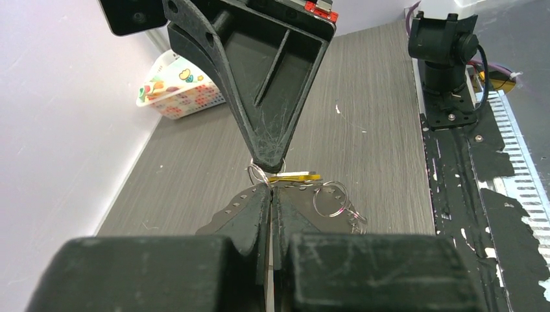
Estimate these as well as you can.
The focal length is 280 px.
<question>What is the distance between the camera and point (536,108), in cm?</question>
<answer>42.4</answer>
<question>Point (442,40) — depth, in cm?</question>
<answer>40.4</answer>
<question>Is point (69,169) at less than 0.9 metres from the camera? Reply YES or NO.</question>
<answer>YES</answer>
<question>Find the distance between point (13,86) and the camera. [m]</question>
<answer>0.570</answer>
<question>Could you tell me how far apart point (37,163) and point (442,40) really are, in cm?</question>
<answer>79.9</answer>
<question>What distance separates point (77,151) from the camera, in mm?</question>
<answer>672</answer>
